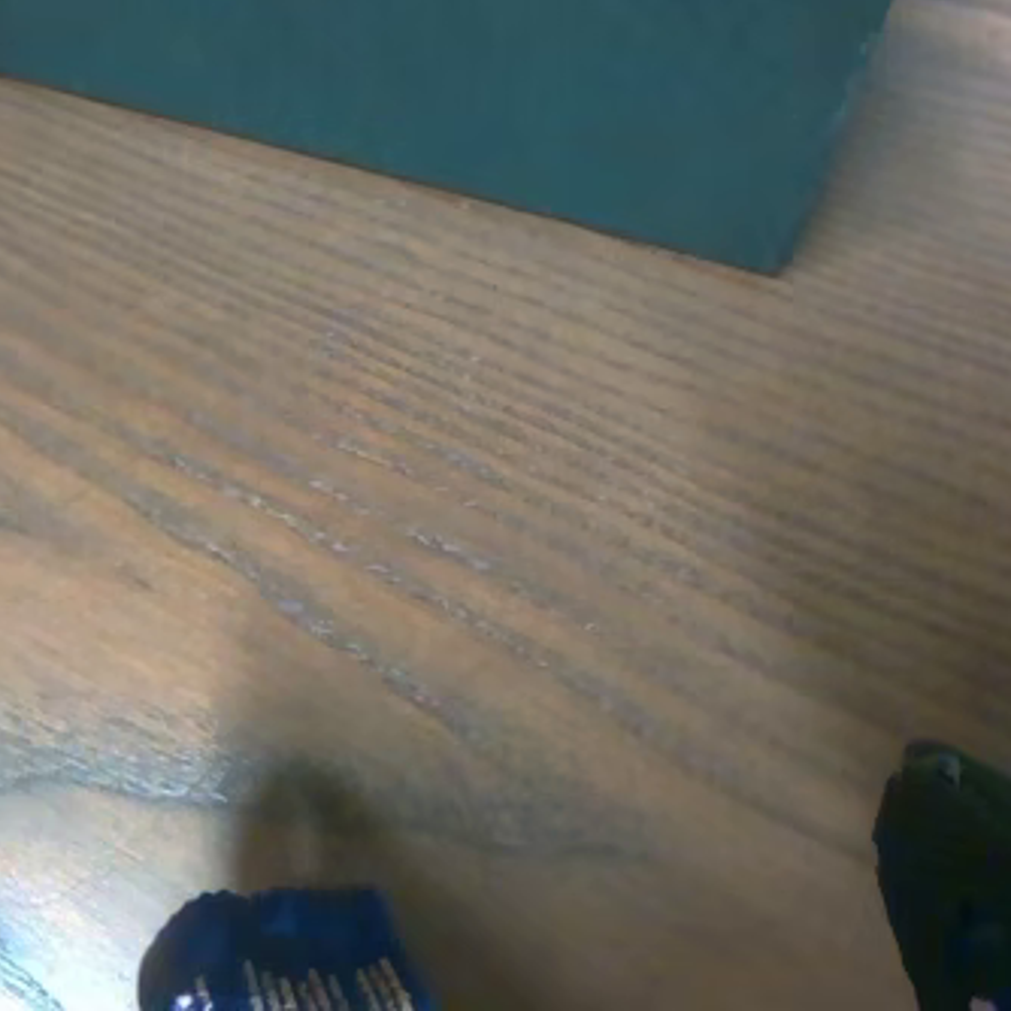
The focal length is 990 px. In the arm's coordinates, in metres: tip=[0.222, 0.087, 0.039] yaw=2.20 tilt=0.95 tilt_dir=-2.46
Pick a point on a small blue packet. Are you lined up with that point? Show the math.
Small blue packet: at (289, 948)
Where the gripper would land if lowered vertically: (420, 885)
Offset right in the image ≈ -0.014 m
Offset up in the image ≈ -0.009 m
Image right, in the arm's axes = (cos(yaw), sin(yaw)) = (cos(2.20), sin(2.20)) = (-0.589, 0.808)
Image up, in the arm's axes = (-sin(yaw), cos(yaw)) = (-0.808, -0.589)
Move = offset right · image right + offset up · image up = -0.014 · (-0.589, 0.808) + (-0.009) · (-0.808, -0.589) = (0.016, -0.006) m
Goal = tip + move = (0.222, 0.087) + (0.016, -0.006) = (0.238, 0.081) m
Distance to move = √(0.016² + (-0.006)²) = 0.017 m
Lined up (within 0.02 m)? 0.017 < 0.02, so yes
